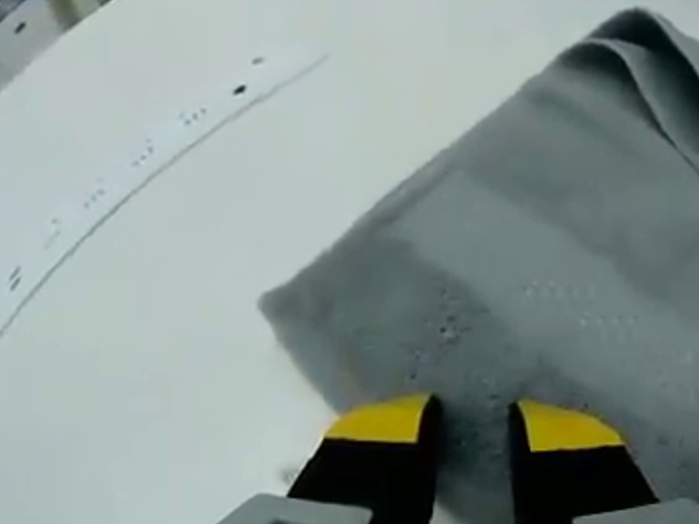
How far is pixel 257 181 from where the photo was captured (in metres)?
0.196

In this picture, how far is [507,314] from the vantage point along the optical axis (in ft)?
0.425

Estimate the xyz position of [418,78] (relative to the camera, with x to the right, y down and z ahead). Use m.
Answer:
(0.034, -0.100, 0.212)

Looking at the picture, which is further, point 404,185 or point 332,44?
point 332,44

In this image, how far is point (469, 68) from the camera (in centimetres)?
20.8

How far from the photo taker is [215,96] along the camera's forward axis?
0.250 meters

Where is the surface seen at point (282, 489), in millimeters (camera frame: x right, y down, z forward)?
(-26, 73, 123)

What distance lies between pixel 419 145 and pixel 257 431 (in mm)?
137

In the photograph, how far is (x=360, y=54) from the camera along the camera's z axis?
23.7cm

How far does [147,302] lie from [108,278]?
1.44 inches

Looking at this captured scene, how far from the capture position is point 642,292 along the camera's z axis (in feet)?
0.392

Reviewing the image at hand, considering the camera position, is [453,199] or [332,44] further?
[332,44]

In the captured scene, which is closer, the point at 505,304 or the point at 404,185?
the point at 505,304

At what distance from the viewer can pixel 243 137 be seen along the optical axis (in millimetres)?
218

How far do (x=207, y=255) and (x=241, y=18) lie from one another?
0.804ft

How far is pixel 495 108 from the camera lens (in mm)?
187

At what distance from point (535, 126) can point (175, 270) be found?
0.579 ft

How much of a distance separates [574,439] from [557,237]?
85 millimetres

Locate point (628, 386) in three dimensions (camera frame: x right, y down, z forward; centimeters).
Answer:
(8.4, 4.1, 10.6)

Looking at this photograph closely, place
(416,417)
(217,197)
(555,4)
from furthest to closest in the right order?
(555,4) → (217,197) → (416,417)

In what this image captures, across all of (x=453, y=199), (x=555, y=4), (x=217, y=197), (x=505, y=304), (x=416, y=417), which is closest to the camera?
(x=416, y=417)

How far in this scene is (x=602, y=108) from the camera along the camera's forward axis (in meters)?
0.164

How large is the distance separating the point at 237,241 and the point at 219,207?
25 millimetres
